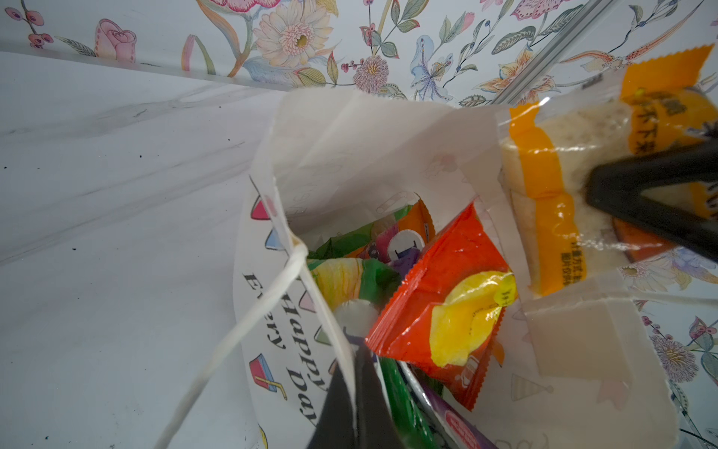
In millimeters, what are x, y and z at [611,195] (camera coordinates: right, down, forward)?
(103, -8, 101)

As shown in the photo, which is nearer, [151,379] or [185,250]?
[151,379]

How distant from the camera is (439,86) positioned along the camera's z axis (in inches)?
27.28

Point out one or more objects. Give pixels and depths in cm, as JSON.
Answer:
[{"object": "red packet", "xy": [447, 303], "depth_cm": 11.9}]

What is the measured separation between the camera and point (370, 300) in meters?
0.120

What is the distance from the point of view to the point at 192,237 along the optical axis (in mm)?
307

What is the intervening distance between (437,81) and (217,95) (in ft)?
1.777

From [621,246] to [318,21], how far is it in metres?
0.521

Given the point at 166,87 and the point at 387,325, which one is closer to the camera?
the point at 387,325

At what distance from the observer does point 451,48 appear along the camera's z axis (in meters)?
0.606

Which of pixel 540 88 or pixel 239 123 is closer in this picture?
pixel 239 123

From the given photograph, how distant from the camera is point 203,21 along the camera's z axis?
397 millimetres

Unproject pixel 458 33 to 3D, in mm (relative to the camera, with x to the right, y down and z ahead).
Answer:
(236, -396, 575)

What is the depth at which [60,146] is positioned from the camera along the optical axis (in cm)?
29.5

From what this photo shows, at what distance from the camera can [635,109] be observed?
0.096 metres

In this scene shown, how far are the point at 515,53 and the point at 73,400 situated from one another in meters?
0.981

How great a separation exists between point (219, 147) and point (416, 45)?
47.1 centimetres

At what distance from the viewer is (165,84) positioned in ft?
1.278
